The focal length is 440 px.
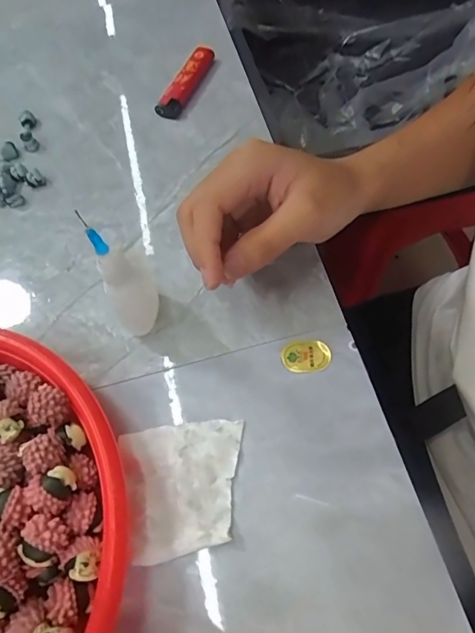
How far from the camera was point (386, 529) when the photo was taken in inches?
8.39

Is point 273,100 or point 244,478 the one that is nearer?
point 244,478

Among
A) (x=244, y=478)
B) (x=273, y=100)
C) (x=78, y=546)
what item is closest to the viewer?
(x=78, y=546)

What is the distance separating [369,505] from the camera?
0.220 m

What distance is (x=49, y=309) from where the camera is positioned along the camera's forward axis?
0.949 ft

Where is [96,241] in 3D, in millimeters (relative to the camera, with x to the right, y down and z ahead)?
(-67, -36, 209)

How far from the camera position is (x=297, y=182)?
0.237 metres

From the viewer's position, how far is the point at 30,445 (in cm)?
21.1

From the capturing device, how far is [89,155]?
352mm

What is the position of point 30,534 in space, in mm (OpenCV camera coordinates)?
(-92, 97, 196)

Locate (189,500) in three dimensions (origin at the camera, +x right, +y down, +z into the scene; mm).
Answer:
(-24, 95, 227)

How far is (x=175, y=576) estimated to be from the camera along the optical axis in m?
0.215

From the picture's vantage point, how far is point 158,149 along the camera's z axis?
1.139 feet

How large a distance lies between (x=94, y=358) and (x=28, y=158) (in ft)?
0.625

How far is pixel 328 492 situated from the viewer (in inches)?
8.86

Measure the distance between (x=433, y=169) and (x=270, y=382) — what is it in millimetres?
199

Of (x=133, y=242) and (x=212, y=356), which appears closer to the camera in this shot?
(x=212, y=356)

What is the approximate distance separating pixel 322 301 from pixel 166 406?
0.373ft

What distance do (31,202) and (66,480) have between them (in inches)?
8.60

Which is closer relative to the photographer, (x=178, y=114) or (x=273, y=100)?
(x=178, y=114)

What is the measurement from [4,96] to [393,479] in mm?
431

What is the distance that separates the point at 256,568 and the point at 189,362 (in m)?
0.113

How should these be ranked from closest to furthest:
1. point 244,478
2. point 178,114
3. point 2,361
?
point 244,478 → point 2,361 → point 178,114
